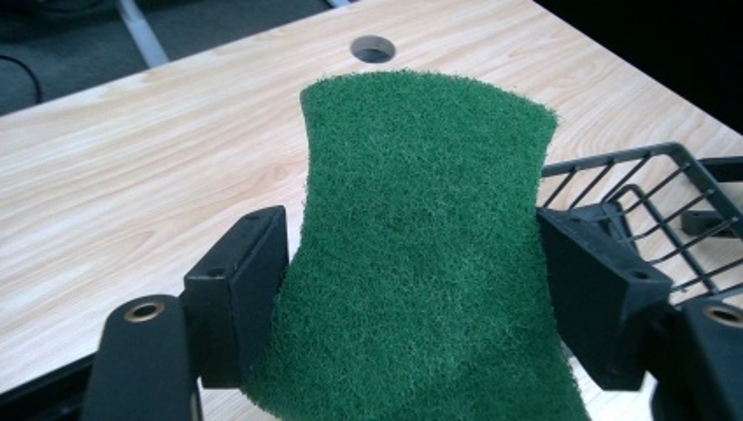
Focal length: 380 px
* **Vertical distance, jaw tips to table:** 16.0 centimeters
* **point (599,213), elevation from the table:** 4.0 centimeters
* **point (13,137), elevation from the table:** 0.0 centimeters
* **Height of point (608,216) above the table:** 4.6 centimeters
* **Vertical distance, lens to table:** 25.9 centimeters
